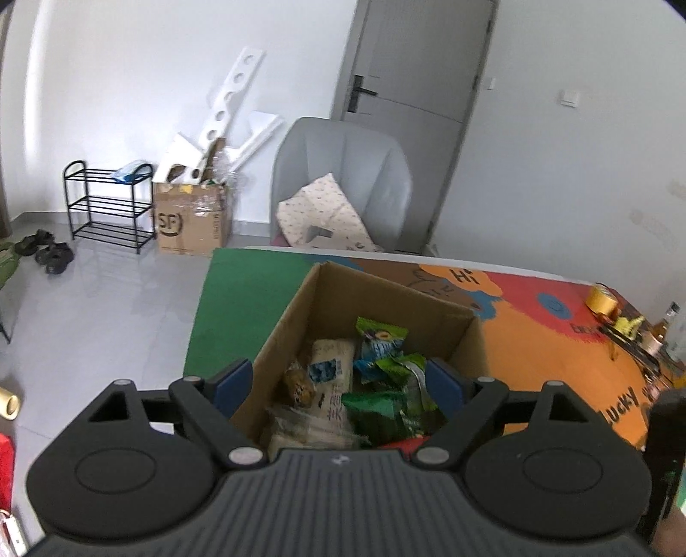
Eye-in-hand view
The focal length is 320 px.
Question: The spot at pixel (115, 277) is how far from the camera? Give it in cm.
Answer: 140.7 cm

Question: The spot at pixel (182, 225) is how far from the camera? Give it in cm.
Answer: 157.9 cm

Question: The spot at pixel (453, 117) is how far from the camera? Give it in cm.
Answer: 175.5 cm

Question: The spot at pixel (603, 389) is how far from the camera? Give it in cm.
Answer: 36.0 cm

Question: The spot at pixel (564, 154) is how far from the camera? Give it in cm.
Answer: 105.0 cm

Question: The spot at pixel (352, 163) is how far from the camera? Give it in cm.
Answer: 105.2 cm

